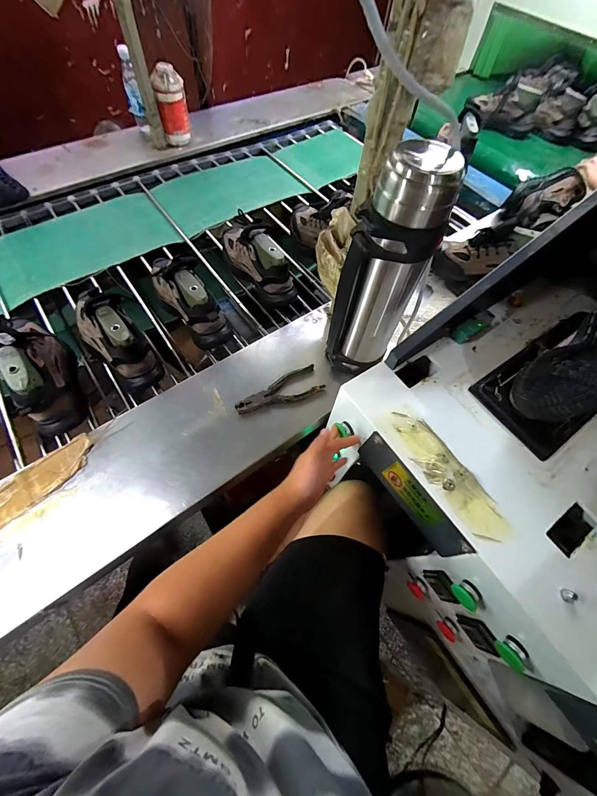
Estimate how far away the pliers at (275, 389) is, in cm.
66.1
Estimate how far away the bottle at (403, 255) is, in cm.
54.3
